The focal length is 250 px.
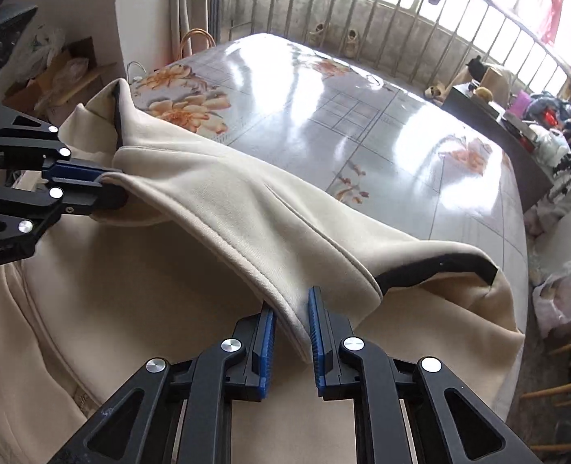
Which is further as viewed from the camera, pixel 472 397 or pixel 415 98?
pixel 415 98

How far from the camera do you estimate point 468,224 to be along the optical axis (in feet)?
0.690

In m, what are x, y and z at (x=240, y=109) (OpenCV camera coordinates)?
(-0.051, -0.138, 0.256)

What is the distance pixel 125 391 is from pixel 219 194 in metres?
0.100

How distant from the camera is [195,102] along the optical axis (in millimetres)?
257

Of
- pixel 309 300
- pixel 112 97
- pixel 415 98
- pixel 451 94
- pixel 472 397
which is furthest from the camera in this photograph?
pixel 451 94

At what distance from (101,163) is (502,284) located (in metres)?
0.344

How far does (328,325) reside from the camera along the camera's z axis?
88 millimetres

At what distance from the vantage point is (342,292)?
124 mm

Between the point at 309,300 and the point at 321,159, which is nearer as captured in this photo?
the point at 309,300

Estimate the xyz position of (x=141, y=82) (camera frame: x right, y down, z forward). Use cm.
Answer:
(-21.6, -22.2, 27.7)

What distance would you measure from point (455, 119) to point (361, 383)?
464mm

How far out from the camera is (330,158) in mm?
230

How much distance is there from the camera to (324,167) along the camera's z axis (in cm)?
22.2

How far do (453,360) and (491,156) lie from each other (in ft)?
1.161

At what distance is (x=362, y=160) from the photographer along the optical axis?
235 millimetres

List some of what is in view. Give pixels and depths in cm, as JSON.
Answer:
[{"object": "shiny table", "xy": [370, 124], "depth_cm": 27.4}, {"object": "collar", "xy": [116, 103], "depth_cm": 18.1}, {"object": "garment", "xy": [444, 270], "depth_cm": 13.8}]

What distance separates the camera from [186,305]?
0.429ft
